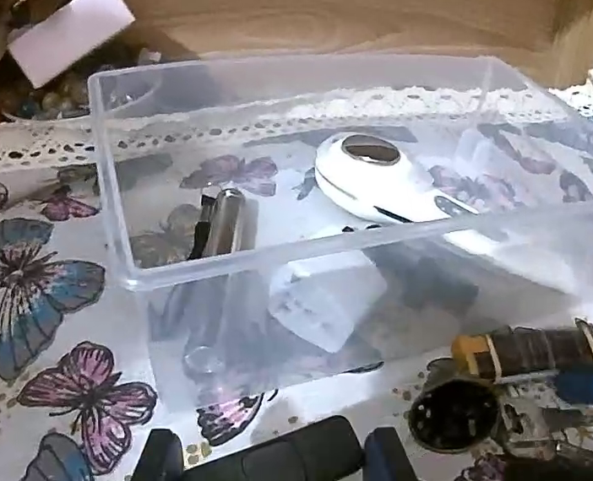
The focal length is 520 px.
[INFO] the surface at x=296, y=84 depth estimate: 29.1 centimeters.
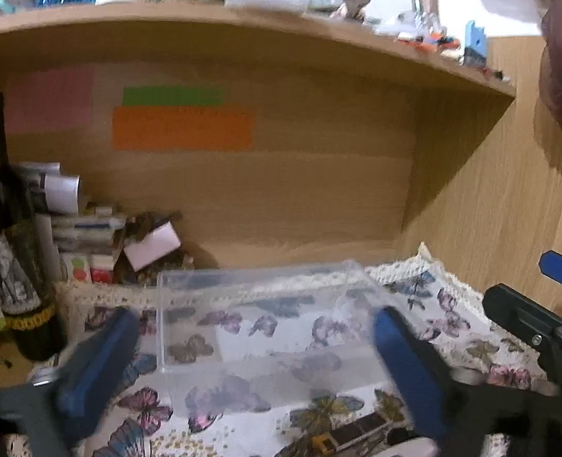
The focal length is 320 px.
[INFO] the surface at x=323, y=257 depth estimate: 57.9 centimeters.
